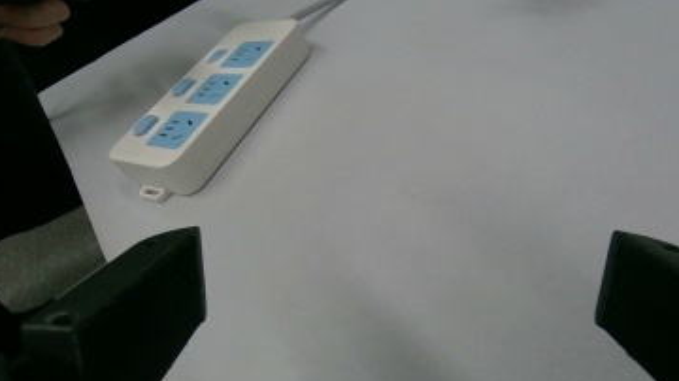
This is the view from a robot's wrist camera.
| the power strip at (x=170, y=151) maximum length | 166 mm |
| the power strip at (x=170, y=151) distance from viewpoint | 252 mm |
